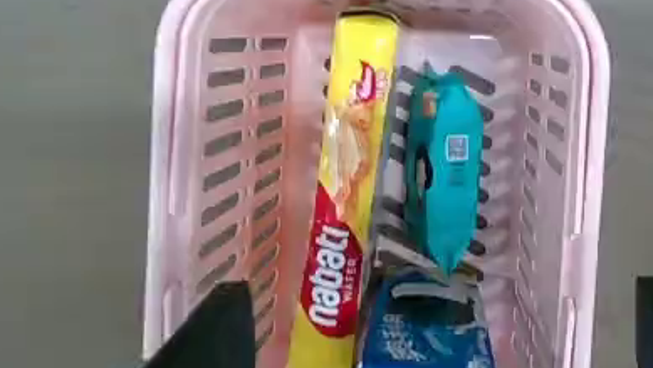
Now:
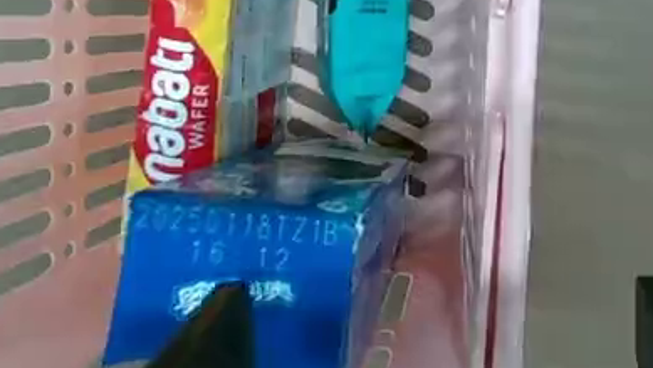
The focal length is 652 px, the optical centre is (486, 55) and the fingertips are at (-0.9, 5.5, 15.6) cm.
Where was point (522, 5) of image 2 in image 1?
[589, 234]
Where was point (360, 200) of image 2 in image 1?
[486, 357]
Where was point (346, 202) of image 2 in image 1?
[481, 362]
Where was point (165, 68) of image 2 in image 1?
[327, 247]
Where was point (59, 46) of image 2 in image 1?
[241, 223]
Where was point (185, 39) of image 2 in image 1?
[343, 228]
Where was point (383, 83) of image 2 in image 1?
[462, 236]
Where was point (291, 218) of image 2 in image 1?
out of view
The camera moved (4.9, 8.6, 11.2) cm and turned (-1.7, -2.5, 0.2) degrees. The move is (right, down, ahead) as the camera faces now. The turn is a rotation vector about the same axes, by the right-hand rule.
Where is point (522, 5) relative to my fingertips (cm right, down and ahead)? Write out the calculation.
Match in image 1: (589, 234)
Lens distortion: small
With the camera's turn undone = (589, 234) rotated by (1.7, 2.5, -0.2) degrees = (618, 214)
Shift in y = 214 − 5 = 209 px
Pixels from centre = 214 − 55 = 159 px
Depth = (focal length × move down − pixels from centre × move ahead) / shift = (652 × 8.6 − 159 × 11.2) / 209 = (5607.2 − 1780.8) / 209 = 3826.4 / 209 = 18.3 cm
Right of the camera = (x − centre x) × depth / focal length = (522 − 486) × 18.3 / 652 = 1.0 cm
Down from the camera = (y − centre y) × depth / focal length = (5 − 55) × 18.3 / 652 = -1.4 cm
Offset = (right, down, depth) − fingertips = (1.0, -1.4, 18.3) − (-0.9, 5.5, 15.6) = (1.9, -6.9, 2.7) cm
Between the fingers? no
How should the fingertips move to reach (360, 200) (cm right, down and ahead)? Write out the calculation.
Match in image 1: (486, 357)
Lens distortion: small
With the camera's turn undone = (486, 357) rotated by (1.7, 2.5, -0.2) degrees = (515, 334)
Shift in x = 515 − 360 = 155 px
Pixels from centre = 515 − 486 = 29 px
Depth = (focal length × move right − pixels from centre × move ahead) / shift = (652 × 4.9 − 29 × 11.2) / 155 = (3194.8 − 324.8) / 155 = 2870 / 155 = 18.5 cm
Right of the camera = (x − centre x) × depth / focal length = (360 − 486) × 18.5 / 652 = -3.6 cm
Down from the camera = (y − centre y) × depth / focal length = (200 − 55) × 18.5 / 652 = 4.1 cm
Offset = (right, down, depth) − fingertips = (-3.6, 4.1, 18.5) − (-0.9, 5.5, 15.6) = (-2.7, -1.4, 2.9) cm
Between the fingers? no
